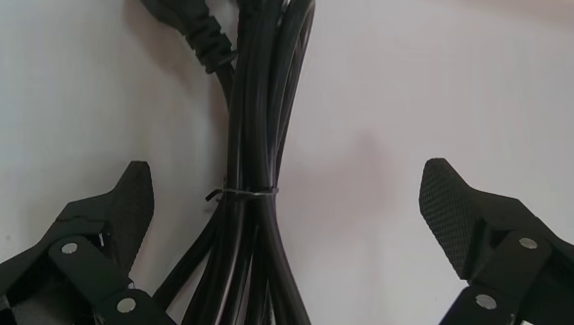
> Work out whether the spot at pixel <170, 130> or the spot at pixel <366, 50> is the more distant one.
The spot at pixel <366, 50>.
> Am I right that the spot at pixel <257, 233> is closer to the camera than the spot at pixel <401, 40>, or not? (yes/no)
Yes.
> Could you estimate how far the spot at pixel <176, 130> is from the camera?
6.4 inches.
